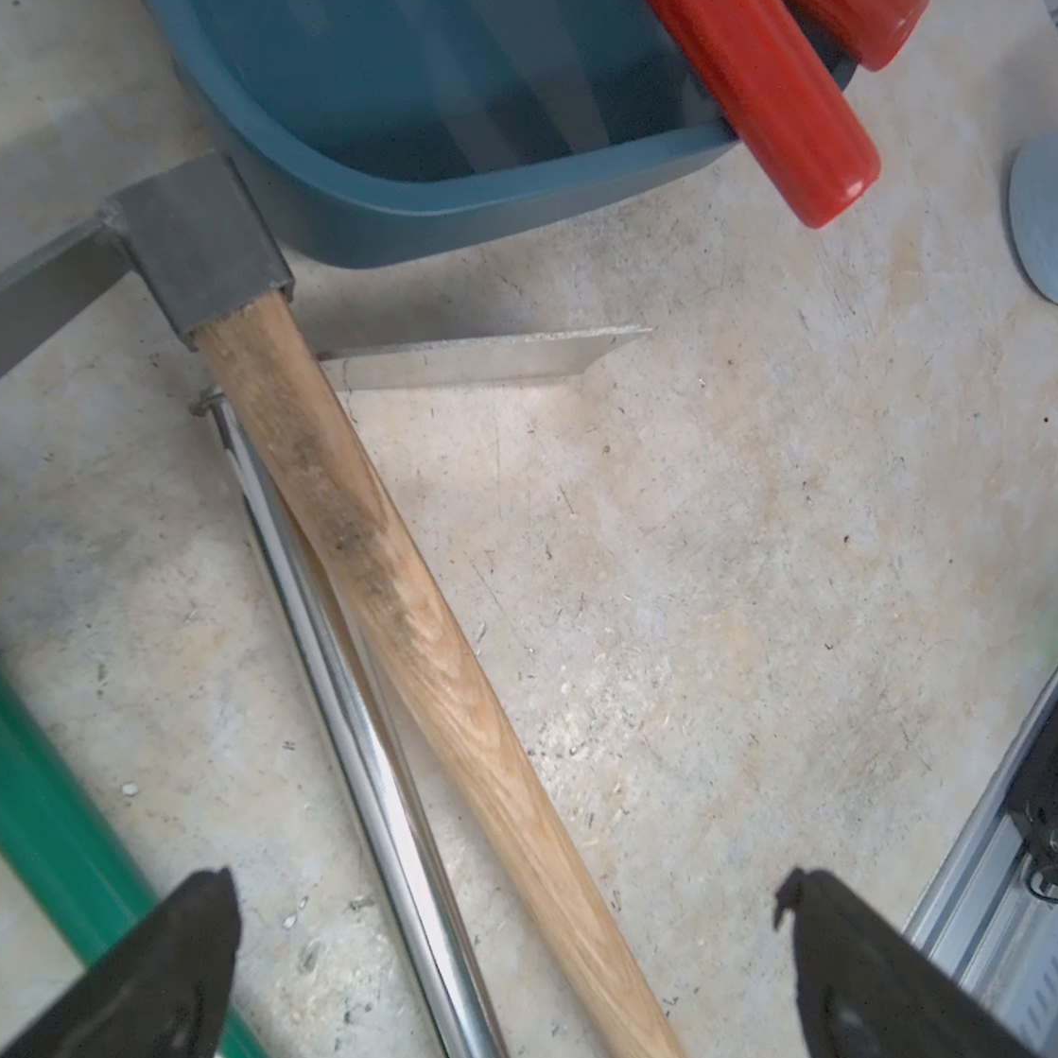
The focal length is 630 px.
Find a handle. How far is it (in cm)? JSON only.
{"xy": [253, 345], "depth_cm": 15.1}
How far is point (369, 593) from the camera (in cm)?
17.1
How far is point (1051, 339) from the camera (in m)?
0.412
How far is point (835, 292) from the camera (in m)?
0.327
